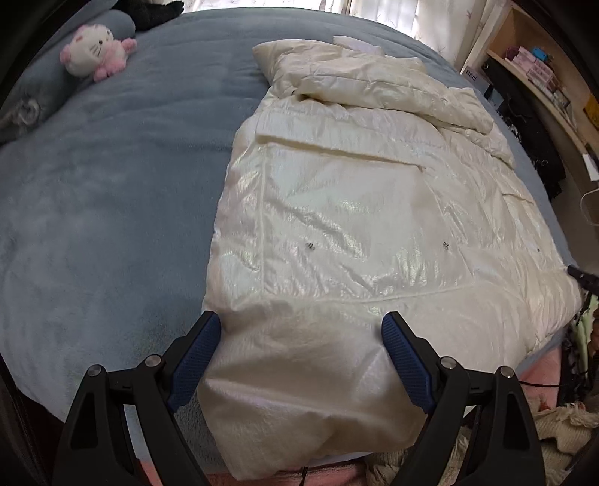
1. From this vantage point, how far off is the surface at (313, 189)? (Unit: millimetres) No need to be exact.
166 mm
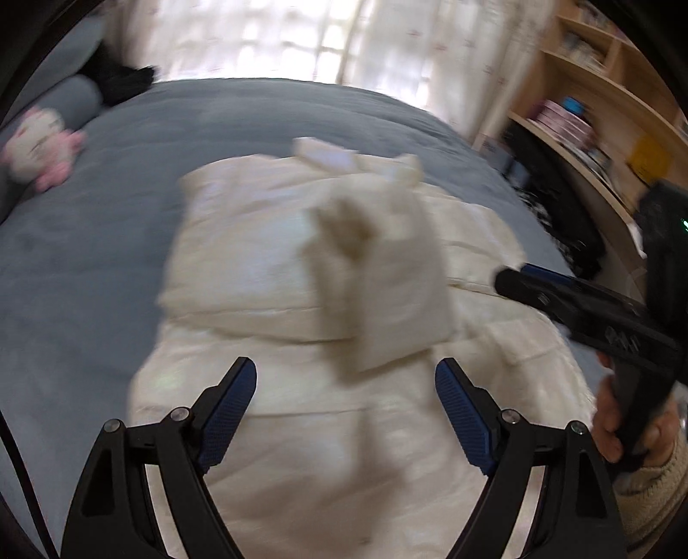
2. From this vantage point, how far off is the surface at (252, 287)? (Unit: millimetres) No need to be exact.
210 mm
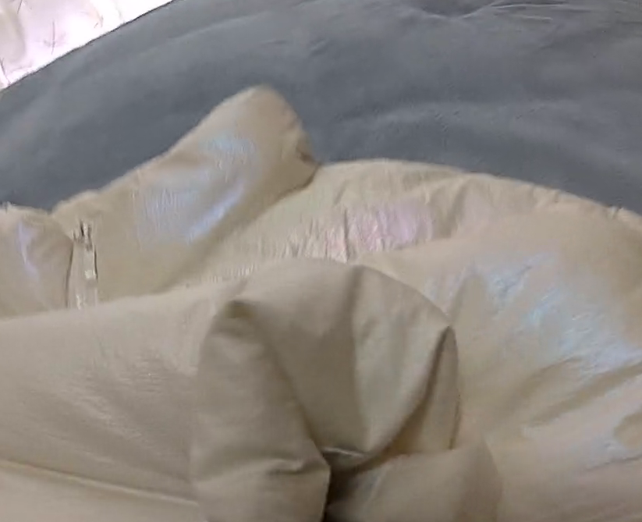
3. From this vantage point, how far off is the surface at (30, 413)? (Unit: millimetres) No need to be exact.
122 mm
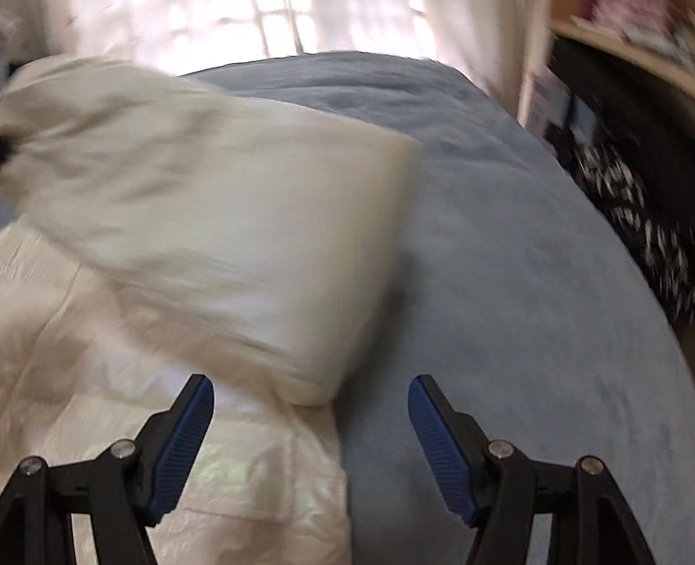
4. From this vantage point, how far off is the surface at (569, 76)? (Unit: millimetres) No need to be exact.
704 mm
